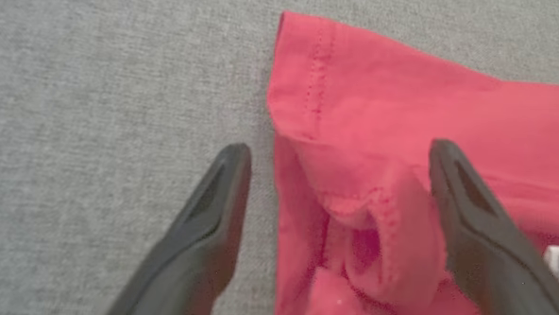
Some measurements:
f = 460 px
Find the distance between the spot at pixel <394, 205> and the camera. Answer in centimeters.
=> That's 9.9 cm.
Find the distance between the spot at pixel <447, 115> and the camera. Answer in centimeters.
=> That's 14.8 cm.
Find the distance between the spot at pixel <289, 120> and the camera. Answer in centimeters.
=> That's 13.2 cm.
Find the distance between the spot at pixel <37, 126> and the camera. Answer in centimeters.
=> That's 13.0 cm.
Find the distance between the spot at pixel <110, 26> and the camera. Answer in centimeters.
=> That's 15.0 cm.
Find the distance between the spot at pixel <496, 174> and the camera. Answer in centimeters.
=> That's 13.8 cm.
